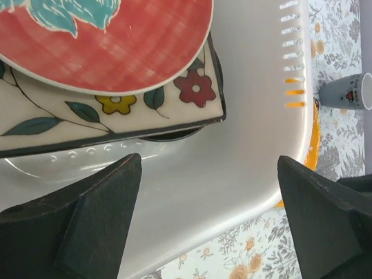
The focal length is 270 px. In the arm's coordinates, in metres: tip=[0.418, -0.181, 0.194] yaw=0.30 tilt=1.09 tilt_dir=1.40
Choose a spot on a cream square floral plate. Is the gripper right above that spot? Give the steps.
Cream square floral plate: at (100, 107)
Where the gripper would land: (101, 149)
Error right in the image ~ -0.020 m
Error up in the image ~ 0.037 m
Image right, in the arm's axes = (cos(yaw), sin(yaw)) = (cos(0.30), sin(0.30)) = (0.955, 0.296)
Image up, in the arm's axes = (-sin(yaw), cos(yaw)) = (-0.296, 0.955)
Move = error right * image right + error up * image up = -0.020 * (0.955, 0.296) + 0.037 * (-0.296, 0.955) = (-0.030, 0.029) m
New position = tip + move = (0.418, -0.181) + (-0.030, 0.029) = (0.388, -0.152) m
Distance to move = sqrt((-0.030)**2 + 0.029**2) = 0.042 m
Lined up (within 0.02 m)? 0.042 >= 0.02, so no
